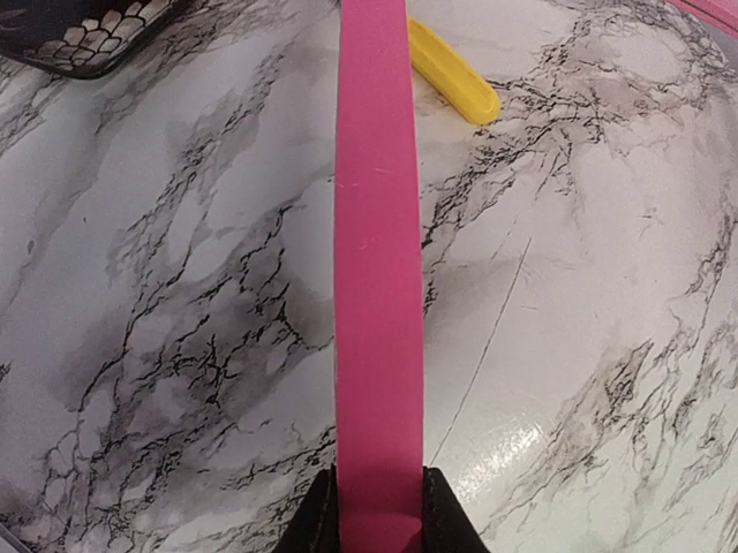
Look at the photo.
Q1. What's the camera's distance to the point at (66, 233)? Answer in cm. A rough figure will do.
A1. About 13 cm.

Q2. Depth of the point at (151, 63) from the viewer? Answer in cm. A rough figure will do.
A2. About 14 cm.

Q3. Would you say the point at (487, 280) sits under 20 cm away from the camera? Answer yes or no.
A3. Yes.

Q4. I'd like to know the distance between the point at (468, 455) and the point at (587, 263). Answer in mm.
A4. About 99 mm.

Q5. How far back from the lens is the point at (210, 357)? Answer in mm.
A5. About 134 mm.

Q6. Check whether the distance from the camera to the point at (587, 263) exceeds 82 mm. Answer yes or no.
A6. Yes.

